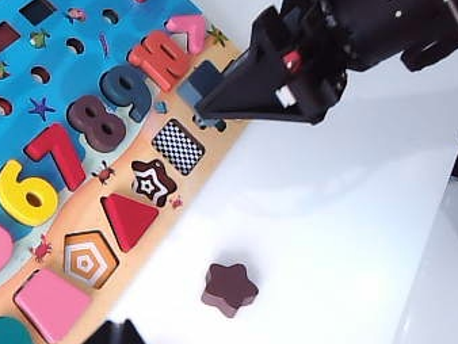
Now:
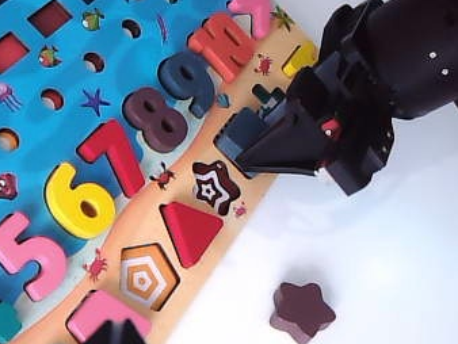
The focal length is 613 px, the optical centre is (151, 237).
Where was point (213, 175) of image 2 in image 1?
[151, 172]
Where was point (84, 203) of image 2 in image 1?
[30, 195]
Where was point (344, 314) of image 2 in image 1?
[267, 291]
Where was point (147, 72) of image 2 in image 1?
[90, 83]
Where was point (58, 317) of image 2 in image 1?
[6, 292]
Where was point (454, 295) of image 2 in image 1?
[371, 275]
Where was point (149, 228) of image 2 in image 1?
[91, 217]
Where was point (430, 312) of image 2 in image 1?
[348, 289]
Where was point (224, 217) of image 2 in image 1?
[161, 208]
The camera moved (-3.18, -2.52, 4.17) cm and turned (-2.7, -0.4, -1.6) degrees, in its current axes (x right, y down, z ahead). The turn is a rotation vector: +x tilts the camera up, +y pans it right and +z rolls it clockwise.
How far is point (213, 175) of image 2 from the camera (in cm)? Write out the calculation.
Same point in image 1: (151, 172)
Lens distortion: small
With the camera's turn undone = (151, 172) rotated by (2.7, 0.4, 1.6) degrees = (158, 143)
Disparity in x = 158 − 213 = -55 px
Pixels from centre = 158 − 151 = 7 px
Depth = (focal length × move right − pixels from centre × move ahead) / disparity = (613 × (-3.18) − 7 × 4.17) / (-55) = (-1949.34 − 29.19) / (-55) = -1978.53 / (-55) = 36.0 cm
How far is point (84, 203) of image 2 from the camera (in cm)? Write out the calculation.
Same point in image 1: (30, 195)
Lens distortion: small
With the camera's turn undone = (30, 195) rotated by (2.7, 0.4, 1.6) degrees = (36, 163)
Disparity in x = 36 − 84 = -48 px
Pixels from centre = 36 − 151 = -115 px
Depth = (focal length × move right − pixels from centre × move ahead) / disparity = (613 × (-3.18) − (-115) × 4.17) / (-48) = (-1949.34 − (-479.55)) / (-48) = -1469.79 / (-48) = 30.6 cm
